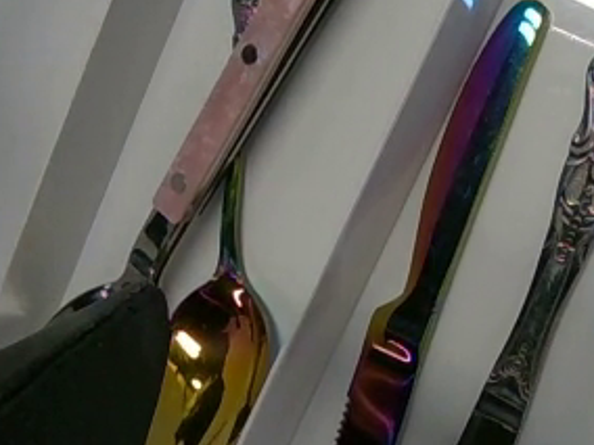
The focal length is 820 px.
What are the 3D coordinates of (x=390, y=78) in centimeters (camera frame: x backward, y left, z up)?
(-24.9, -2.9, 4.4)

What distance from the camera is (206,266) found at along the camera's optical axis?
0.916 feet

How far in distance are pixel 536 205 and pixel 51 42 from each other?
0.186 metres

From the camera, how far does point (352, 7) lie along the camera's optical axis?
25.4cm

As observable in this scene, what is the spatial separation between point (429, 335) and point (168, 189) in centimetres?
9.2

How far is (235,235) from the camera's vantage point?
27.3 centimetres

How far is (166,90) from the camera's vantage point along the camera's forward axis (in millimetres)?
288

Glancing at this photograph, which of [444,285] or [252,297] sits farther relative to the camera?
[252,297]

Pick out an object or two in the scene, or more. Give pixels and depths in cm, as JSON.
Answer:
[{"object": "ornate silver knife", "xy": [557, 262], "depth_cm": 22.7}, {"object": "gold spoon", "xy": [203, 397], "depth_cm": 25.1}, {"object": "iridescent knife", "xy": [421, 326], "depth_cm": 24.6}, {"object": "pink-handled spoon", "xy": [264, 40], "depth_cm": 24.0}]

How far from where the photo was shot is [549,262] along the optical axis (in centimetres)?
22.8

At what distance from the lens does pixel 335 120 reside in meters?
0.258

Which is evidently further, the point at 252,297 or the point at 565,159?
the point at 252,297

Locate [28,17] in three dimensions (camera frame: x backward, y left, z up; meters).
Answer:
(-0.315, 0.097, 0.075)

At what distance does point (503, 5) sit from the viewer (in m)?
0.231

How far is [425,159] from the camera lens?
0.243m

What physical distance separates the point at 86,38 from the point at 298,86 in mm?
87

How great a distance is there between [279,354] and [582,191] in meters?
0.100

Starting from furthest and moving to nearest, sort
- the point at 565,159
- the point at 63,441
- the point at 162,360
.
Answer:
the point at 565,159 > the point at 162,360 > the point at 63,441
